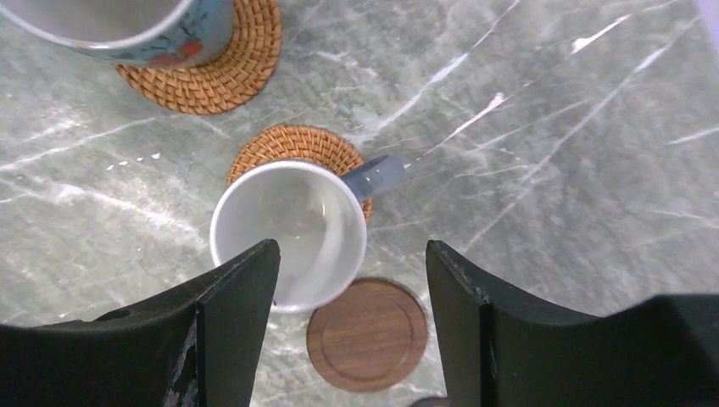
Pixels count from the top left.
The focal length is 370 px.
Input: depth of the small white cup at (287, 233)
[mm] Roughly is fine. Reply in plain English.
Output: Seen from the camera, the small white cup at (287, 233) lies at a depth of 258 millimeters.
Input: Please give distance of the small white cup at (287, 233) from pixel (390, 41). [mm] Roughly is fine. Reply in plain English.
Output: The direct distance between the small white cup at (287, 233) and pixel (390, 41) works out to 149 millimeters.
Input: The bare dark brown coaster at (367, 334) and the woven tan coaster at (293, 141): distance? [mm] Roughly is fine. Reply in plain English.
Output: The segment joining the bare dark brown coaster at (367, 334) and the woven tan coaster at (293, 141) has a length of 149 millimeters.
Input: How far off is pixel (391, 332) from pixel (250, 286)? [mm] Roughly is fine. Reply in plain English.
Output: The straight-line distance between pixel (250, 286) and pixel (391, 332) is 183 millimeters.
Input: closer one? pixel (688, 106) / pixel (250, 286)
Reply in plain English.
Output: Comparing pixel (688, 106) and pixel (250, 286), the smaller distance from the camera belongs to pixel (250, 286).
